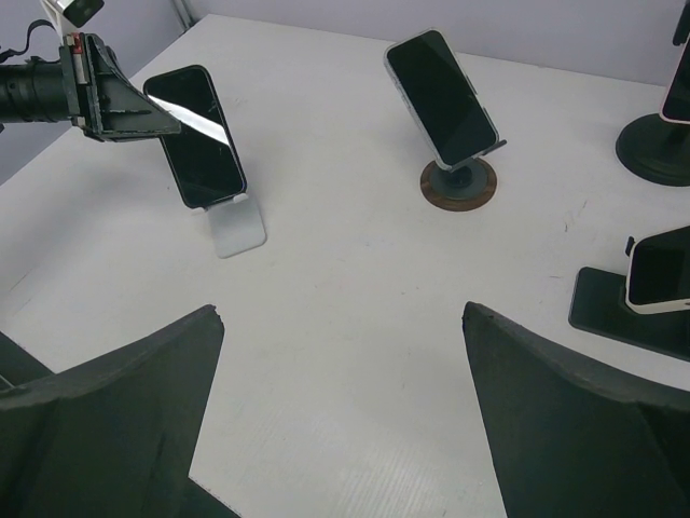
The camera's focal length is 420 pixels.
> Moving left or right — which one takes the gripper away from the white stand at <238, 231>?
Right.
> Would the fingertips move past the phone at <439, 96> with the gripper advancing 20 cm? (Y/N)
N.
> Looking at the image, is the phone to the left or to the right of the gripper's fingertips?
Right.
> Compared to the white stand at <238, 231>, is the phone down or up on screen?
Up.
